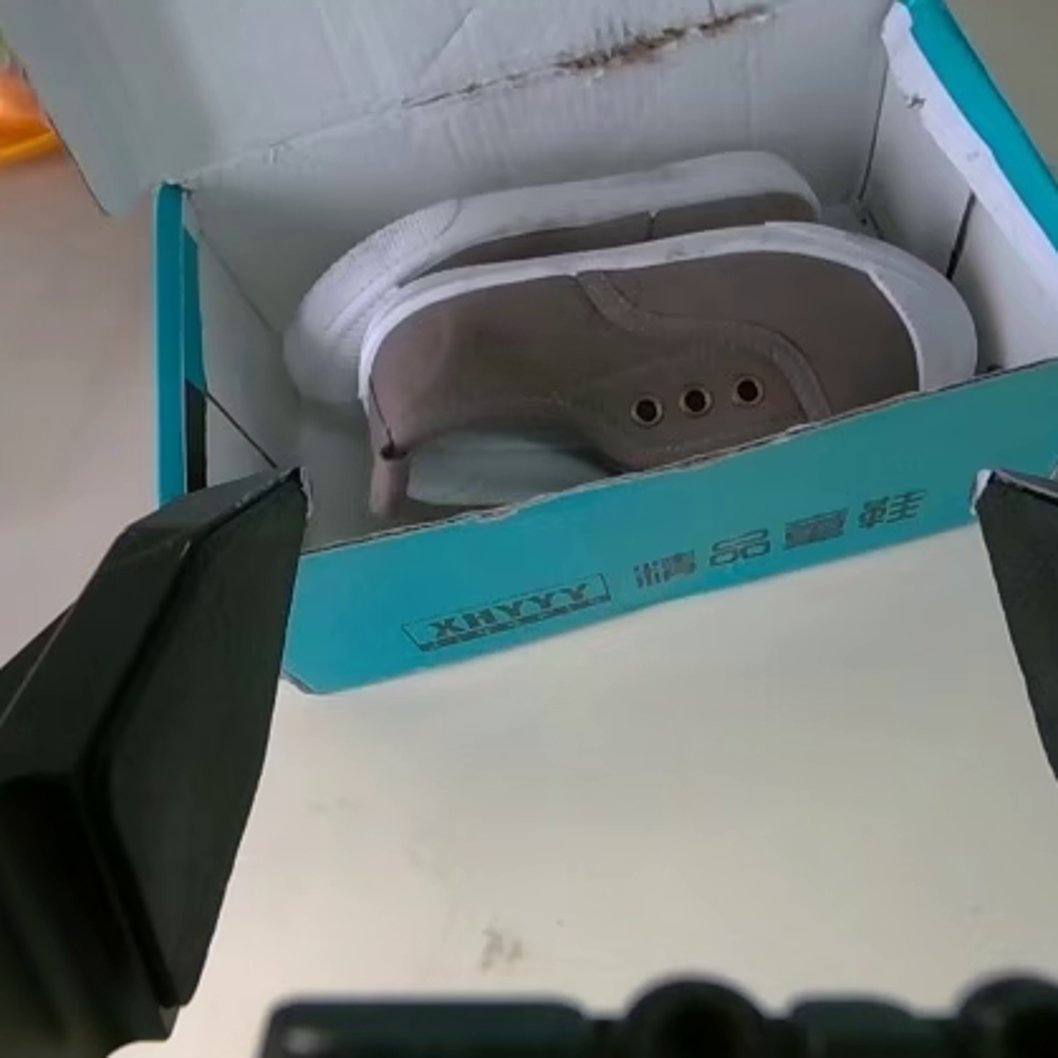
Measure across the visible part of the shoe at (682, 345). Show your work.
Actual size ≈ 14.8 cm
Endpoints: (364, 401), (959, 298)
Size in pixels = √((959 − 364)² + (401 − 298)²) = 604 px
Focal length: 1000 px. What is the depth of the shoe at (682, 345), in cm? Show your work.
Depth = focal length × actual size / size in pixels = 1000 × 14.8 / 604 = 24.5 cm
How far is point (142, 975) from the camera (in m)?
0.068
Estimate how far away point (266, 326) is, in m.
0.302
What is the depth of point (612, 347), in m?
0.241
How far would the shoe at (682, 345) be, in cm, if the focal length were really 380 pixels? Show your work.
Depth = focal length × actual size / size in pixels = 380 × 14.8 / 604 = 9.3 cm
